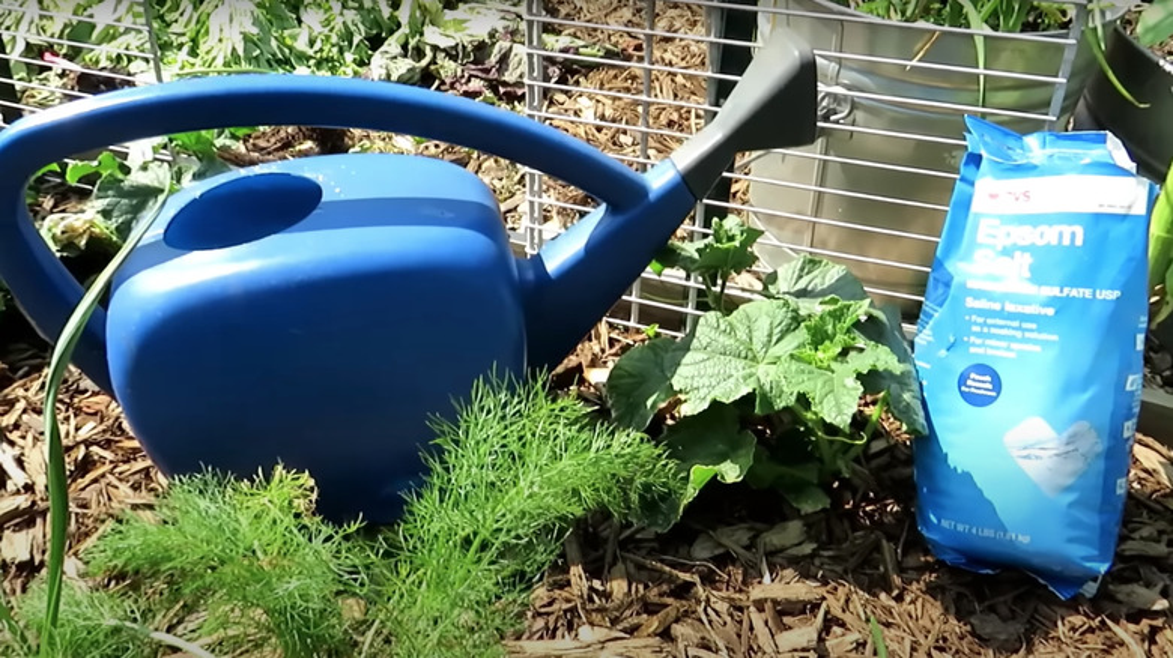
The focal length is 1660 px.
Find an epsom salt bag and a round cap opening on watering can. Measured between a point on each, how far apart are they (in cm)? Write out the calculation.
Epsom salt bag: at (1032, 356), depth ≈ 95.3 cm
Round cap opening on watering can: at (242, 211), depth ≈ 92.9 cm
Gap in the image plane ≈ 45.5 cm
Depth gap = 95.3 - 92.9 = 2.4 cm
Straight-line distance = sqrt(gap in the image plane^2 + depth gap^2) = sqrt(45.5^2 + 2.4^2) = 45.6 cm
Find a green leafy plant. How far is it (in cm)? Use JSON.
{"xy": [772, 377], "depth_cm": 95.4}
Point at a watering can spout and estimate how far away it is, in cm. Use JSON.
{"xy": [665, 200], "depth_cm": 97.3}
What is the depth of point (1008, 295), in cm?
96.0
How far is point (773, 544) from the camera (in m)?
1.01
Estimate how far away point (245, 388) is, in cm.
90.8
